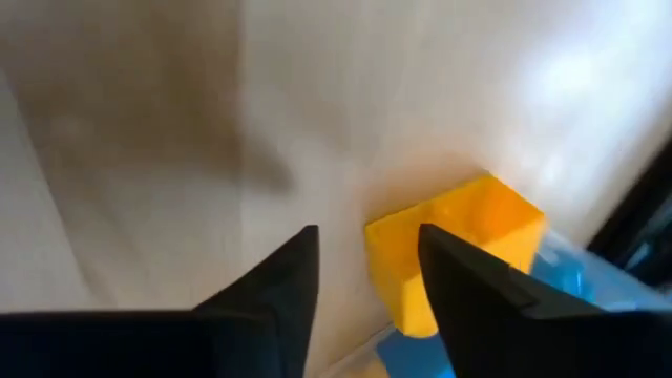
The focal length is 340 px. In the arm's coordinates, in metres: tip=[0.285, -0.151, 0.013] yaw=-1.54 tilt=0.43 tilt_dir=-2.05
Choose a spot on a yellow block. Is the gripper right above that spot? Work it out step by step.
Yellow block: pixel (481, 211)
Spot straight below the gripper: (339, 207)
Gap right in the image ≈ 0.057 m
Gap up in the image ≈ -0.008 m
Image right, in the arm's axes = (cos(yaw), sin(yaw)) = (cos(-1.54), sin(-1.54)) = (0.031, -1.000)
Image up, in the arm's axes = (-sin(yaw), cos(yaw)) = (1.000, 0.031)
Move = gap right * image right + gap up * image up = 0.057 * (0.031, -1.000) + (-0.008) * (1.000, 0.031) = (-0.006, -0.057) m
New position = tip + move = (0.285, -0.151) + (-0.006, -0.057) = (0.279, -0.208) m
Distance to move = sqrt((-0.006)^2 + (-0.057)^2) = 0.057 m
Lined up (within 0.02 m)? 0.057 >= 0.02, so no
